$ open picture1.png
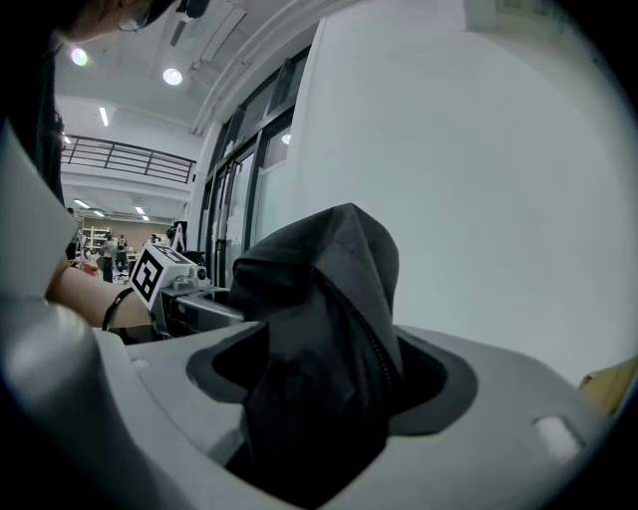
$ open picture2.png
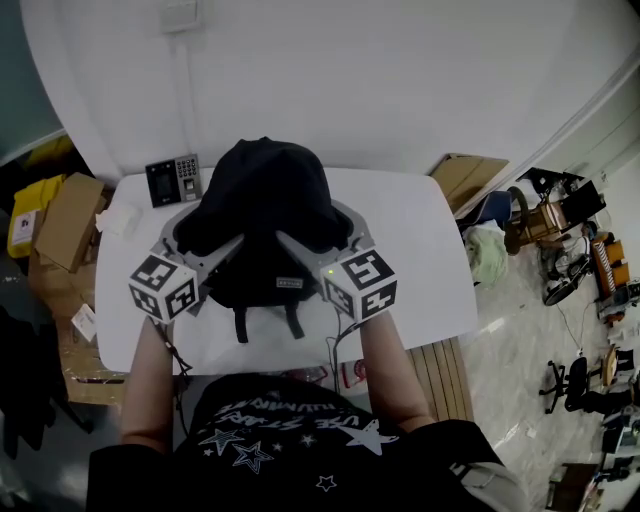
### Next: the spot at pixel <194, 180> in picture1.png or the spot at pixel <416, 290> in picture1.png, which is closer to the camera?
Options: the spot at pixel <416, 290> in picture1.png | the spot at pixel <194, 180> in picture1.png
the spot at pixel <416, 290> in picture1.png

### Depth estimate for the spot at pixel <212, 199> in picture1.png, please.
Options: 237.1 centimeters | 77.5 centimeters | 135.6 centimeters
237.1 centimeters

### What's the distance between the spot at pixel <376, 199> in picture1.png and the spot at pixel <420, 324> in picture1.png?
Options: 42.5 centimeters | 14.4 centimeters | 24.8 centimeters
42.5 centimeters

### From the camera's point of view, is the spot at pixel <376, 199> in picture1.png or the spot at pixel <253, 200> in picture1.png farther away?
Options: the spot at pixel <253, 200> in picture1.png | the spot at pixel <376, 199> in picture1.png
the spot at pixel <253, 200> in picture1.png

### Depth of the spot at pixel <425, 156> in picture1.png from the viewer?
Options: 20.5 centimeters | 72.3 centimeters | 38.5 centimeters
38.5 centimeters

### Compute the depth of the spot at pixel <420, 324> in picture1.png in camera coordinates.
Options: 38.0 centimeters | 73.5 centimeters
38.0 centimeters

